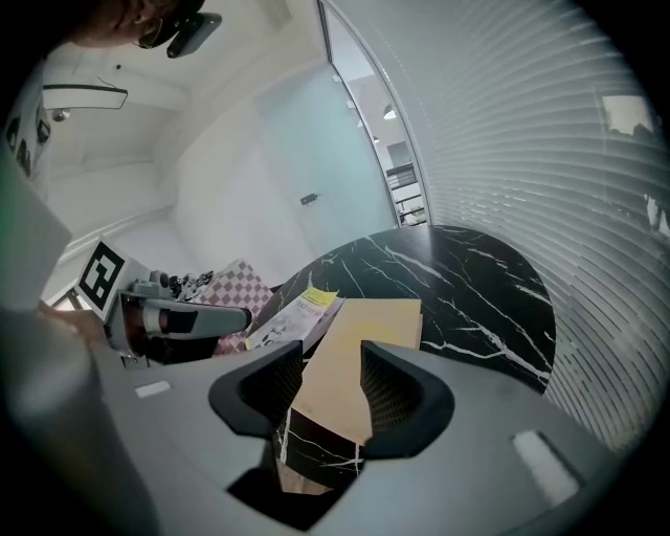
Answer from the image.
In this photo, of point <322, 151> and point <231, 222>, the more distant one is point <231, 222>.
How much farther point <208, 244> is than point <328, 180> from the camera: 1.5 ft.
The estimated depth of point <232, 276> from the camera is 3.9 ft.
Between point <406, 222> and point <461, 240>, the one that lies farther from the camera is point <406, 222>.
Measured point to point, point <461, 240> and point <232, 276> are 4.9 ft apart.
